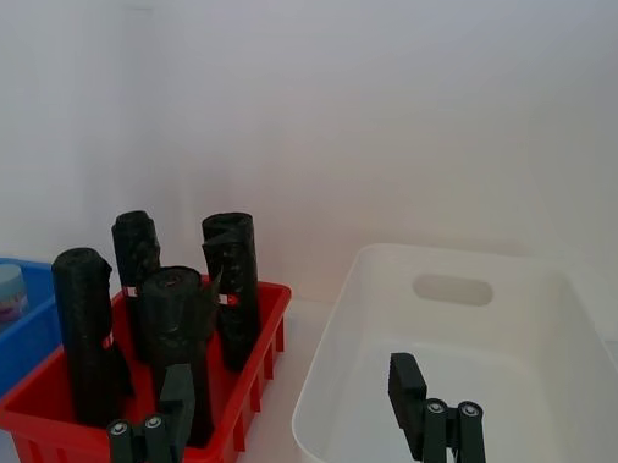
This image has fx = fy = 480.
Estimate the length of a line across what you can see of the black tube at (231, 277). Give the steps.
Physical span ≈ 16.0 cm
Edges: (226, 213), (239, 370)
Span in the image = √((239 − 226)² + (370 − 213)²) = 158 px
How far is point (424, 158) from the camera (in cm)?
52.2
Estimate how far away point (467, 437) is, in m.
0.132
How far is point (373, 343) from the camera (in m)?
0.528
